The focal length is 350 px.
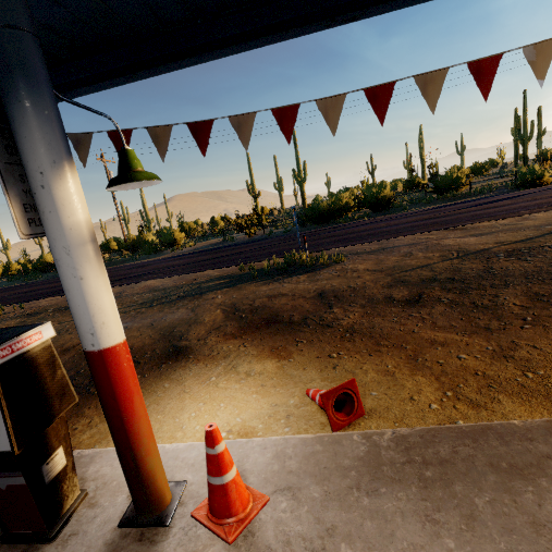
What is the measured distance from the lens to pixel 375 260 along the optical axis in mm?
9742

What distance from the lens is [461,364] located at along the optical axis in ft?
13.9

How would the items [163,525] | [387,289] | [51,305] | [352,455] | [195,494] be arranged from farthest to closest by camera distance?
[51,305]
[387,289]
[352,455]
[195,494]
[163,525]

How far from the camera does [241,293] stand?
9058 millimetres

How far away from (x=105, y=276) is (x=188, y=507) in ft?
6.04

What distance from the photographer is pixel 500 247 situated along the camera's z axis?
8.64 m

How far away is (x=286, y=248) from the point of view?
1465 cm

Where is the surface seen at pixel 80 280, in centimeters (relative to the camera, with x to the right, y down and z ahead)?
(-122, 3, 210)

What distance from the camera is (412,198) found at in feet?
80.8

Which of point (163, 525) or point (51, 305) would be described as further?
point (51, 305)

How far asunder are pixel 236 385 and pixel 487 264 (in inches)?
238

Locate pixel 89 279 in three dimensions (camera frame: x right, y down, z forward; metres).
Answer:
(-1.17, 0.03, 2.13)

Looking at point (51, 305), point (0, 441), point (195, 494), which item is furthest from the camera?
point (51, 305)

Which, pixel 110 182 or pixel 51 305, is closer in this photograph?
pixel 110 182

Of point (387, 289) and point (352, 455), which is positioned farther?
point (387, 289)

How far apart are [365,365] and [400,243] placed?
298 inches

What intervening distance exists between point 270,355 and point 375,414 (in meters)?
2.00

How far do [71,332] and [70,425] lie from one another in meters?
4.86

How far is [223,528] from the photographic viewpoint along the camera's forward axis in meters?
2.27

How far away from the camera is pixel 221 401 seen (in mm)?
4247

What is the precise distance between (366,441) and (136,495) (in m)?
1.88

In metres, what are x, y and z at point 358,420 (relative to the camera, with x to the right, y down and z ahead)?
(0.83, 1.47, 3.50)

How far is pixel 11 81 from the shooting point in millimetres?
1876
